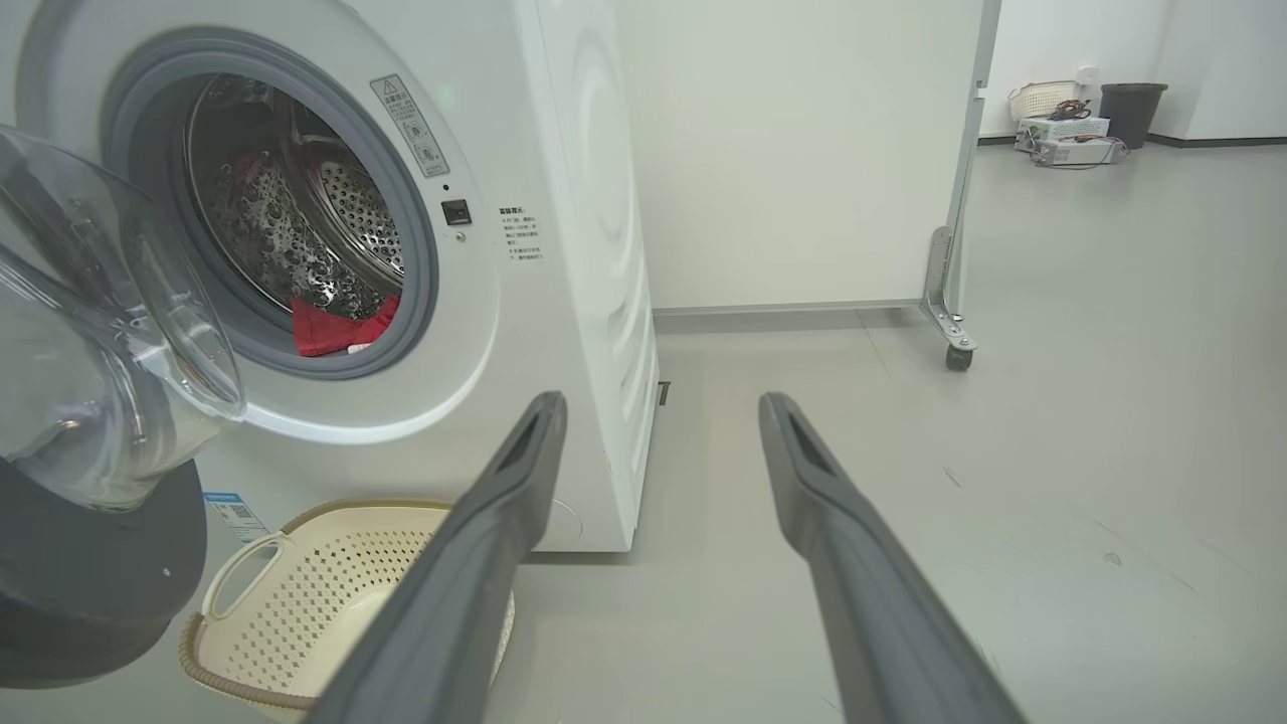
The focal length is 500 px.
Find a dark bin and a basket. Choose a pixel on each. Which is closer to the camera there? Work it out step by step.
Dark bin: pixel (1128, 104), depth ~ 179.7 cm
Basket: pixel (1034, 99), depth ~ 200.3 cm
Comparison: 179.7 < 200.3
Closer to the camera: dark bin
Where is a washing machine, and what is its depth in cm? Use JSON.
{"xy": [373, 144], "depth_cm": 36.9}
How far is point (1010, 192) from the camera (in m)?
1.585
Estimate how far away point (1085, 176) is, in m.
1.641
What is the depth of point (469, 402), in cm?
47.5
